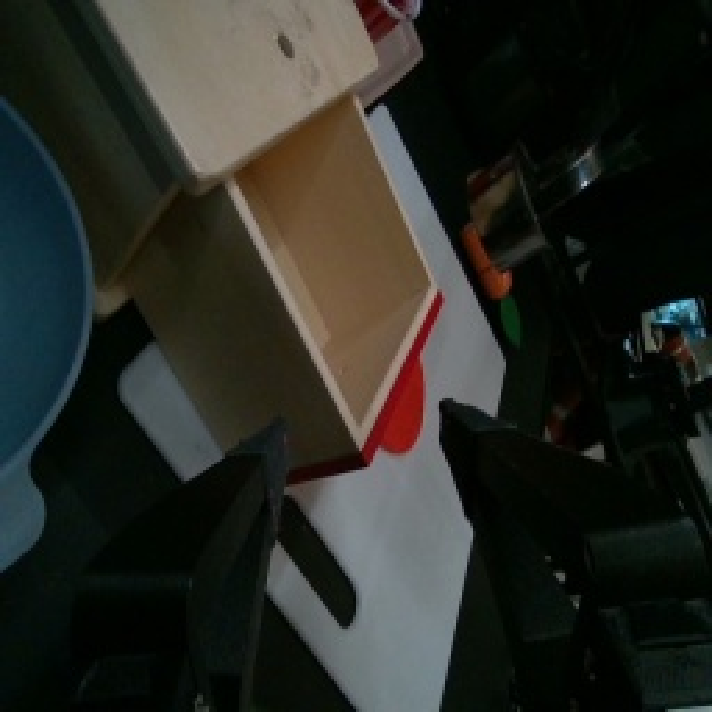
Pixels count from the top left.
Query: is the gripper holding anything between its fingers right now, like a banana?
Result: no, there's no banana there
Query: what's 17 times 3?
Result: it's 51
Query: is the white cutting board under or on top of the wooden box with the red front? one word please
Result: under
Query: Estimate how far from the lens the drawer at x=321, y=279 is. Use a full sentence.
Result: The distance between the lens and the drawer at x=321, y=279 is 11.6 inches.
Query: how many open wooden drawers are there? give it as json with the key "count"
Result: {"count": 1}
